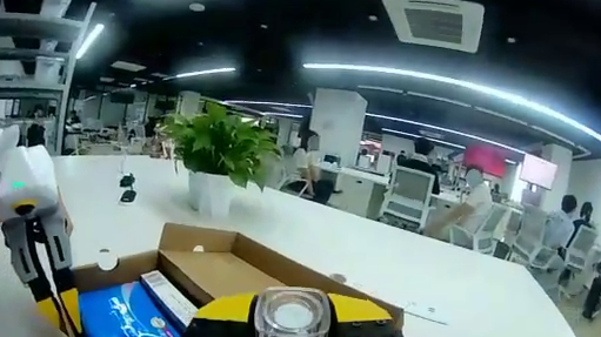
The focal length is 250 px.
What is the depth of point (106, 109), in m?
4.46
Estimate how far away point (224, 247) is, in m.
0.41
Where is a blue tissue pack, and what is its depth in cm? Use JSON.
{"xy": [126, 328], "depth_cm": 18.3}
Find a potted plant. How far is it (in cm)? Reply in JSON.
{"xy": [220, 147], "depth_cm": 68.6}
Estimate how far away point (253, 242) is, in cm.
41.0
